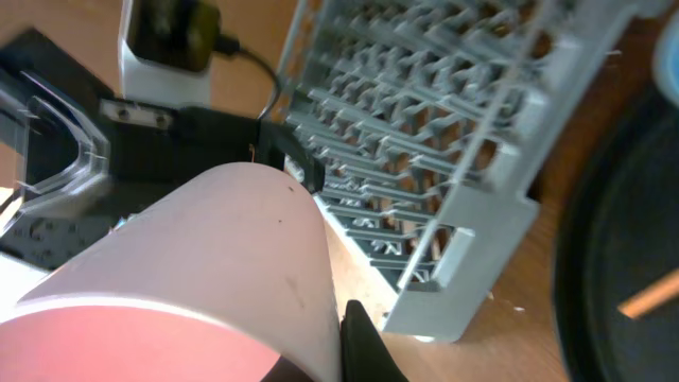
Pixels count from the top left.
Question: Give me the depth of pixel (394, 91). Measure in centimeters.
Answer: ~47.0 centimeters.

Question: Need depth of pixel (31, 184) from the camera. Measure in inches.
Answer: ~6.6 inches.

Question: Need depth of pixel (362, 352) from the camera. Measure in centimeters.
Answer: ~6.4 centimeters.

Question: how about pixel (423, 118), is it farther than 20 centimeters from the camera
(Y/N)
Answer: Y.

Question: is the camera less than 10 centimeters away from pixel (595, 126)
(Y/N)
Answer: N.

